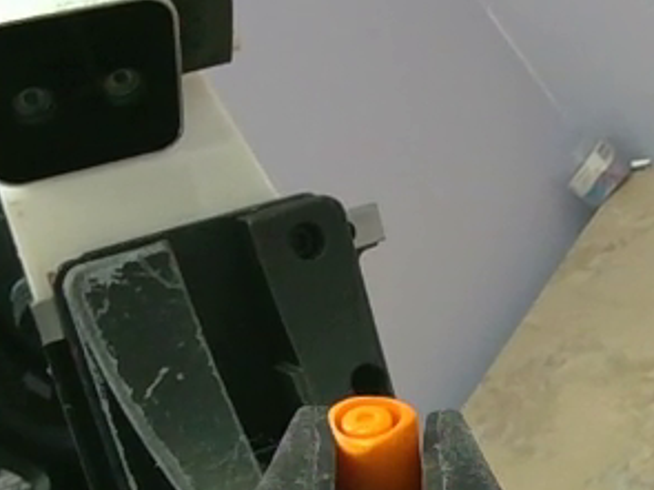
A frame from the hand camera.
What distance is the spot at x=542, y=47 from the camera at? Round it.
Approximately 92 cm
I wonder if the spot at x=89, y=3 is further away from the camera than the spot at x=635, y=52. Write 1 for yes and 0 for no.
0
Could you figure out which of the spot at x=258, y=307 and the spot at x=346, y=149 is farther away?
The spot at x=346, y=149
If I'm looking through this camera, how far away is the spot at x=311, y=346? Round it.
Approximately 19 cm
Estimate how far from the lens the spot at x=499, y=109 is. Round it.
Approximately 93 cm
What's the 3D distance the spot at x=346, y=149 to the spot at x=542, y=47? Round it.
Approximately 23 cm
